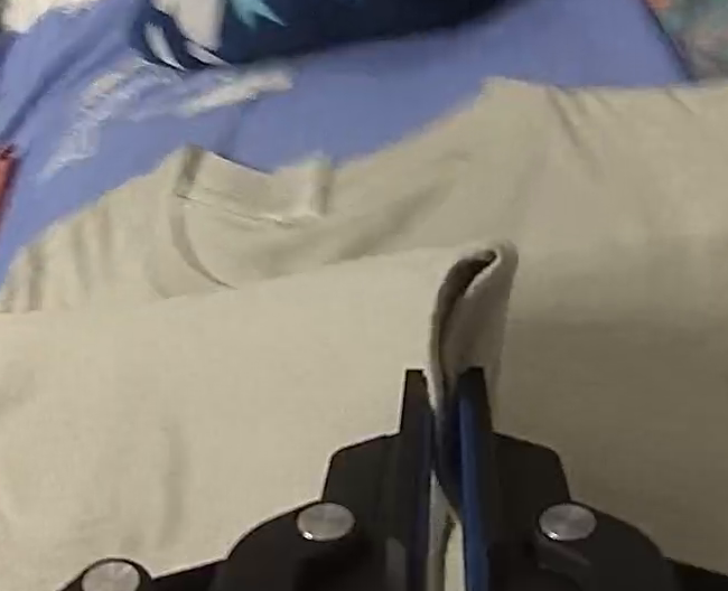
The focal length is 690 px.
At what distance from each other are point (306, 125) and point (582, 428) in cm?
20.8

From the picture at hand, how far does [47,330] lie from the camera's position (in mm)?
319

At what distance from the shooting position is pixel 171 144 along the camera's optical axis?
0.38 meters

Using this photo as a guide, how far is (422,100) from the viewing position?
11.68 inches

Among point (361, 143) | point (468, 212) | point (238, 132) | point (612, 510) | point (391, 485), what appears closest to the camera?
point (391, 485)

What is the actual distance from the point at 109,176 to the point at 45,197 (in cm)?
6.9

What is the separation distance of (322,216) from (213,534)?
0.13 m

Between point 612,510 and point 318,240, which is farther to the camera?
point 318,240

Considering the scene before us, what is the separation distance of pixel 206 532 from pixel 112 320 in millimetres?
118

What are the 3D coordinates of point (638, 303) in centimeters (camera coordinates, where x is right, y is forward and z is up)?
(7.9, 18.7, -0.4)

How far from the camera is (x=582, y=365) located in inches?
7.35

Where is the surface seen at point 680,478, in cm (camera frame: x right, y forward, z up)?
(7.8, 15.6, -4.8)

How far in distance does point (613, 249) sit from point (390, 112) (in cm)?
13.8

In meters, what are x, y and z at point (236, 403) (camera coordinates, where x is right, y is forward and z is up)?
(-0.045, 0.242, -0.039)

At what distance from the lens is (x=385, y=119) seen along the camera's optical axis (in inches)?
11.84

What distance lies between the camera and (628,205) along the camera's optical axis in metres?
0.20

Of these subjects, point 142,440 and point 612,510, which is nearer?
point 612,510

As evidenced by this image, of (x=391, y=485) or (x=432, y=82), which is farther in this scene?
(x=432, y=82)

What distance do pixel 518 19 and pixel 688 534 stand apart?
24.9 cm

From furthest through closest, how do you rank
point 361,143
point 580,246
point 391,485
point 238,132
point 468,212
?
point 238,132
point 361,143
point 468,212
point 580,246
point 391,485

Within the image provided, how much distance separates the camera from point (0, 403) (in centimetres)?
31.0

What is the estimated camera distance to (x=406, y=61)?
0.33m

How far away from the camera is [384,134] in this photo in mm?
292
